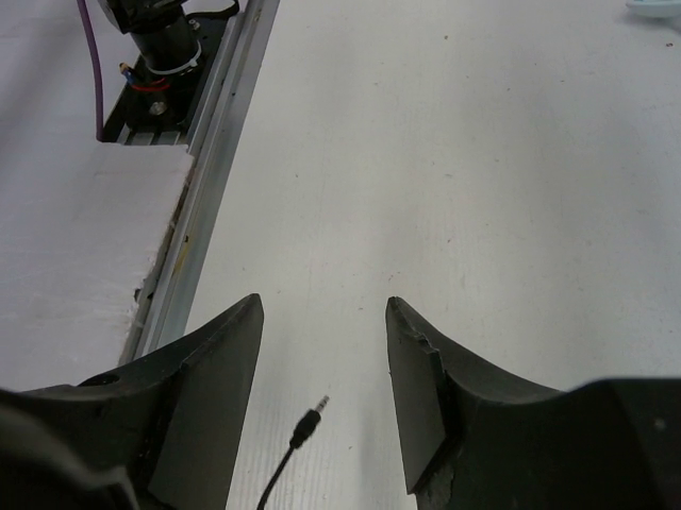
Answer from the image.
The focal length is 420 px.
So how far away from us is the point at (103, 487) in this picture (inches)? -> The camera is 2 in from the point at (103, 487).
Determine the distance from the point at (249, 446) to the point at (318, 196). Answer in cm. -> Estimated: 21 cm.
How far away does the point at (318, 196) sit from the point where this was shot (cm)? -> 37 cm.
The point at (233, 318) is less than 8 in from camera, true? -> Yes.
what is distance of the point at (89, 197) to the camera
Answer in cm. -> Depth: 40 cm.
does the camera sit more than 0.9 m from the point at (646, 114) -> No.
